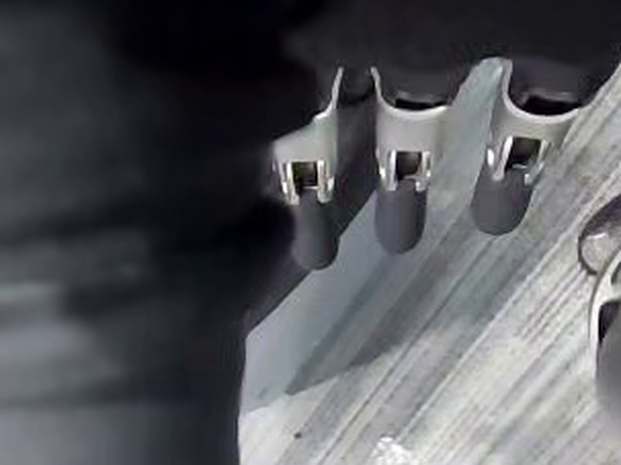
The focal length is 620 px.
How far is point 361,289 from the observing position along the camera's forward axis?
1.859 ft

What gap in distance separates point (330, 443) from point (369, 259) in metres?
0.18

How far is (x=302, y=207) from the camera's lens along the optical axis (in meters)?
0.16

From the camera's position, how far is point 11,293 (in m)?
0.05

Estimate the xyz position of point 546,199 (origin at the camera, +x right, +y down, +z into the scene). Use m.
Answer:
(0.197, -0.027, 0.505)

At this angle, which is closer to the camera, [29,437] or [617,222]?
[29,437]

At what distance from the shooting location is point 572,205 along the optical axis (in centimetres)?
49.6

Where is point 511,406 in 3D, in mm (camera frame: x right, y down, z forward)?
(175, 151, 511)

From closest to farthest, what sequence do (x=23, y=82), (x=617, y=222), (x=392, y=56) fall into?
(x=23, y=82)
(x=392, y=56)
(x=617, y=222)

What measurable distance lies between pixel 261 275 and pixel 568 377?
495 millimetres

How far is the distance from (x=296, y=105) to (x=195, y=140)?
0.62 inches

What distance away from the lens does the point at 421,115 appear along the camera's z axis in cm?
14.6

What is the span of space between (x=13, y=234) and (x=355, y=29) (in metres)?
0.04

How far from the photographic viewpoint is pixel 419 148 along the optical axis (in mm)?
155

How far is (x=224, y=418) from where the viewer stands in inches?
2.60

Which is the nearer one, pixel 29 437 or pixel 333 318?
pixel 29 437

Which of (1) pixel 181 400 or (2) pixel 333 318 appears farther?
(2) pixel 333 318

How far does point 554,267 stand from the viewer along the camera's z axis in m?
0.50

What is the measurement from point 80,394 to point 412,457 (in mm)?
540

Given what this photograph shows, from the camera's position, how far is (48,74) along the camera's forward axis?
4.6 cm

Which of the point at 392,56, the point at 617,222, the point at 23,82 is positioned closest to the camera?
the point at 23,82

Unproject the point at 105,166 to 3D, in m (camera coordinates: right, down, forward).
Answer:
(-0.016, -0.005, 0.050)

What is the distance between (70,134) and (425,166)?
126 millimetres
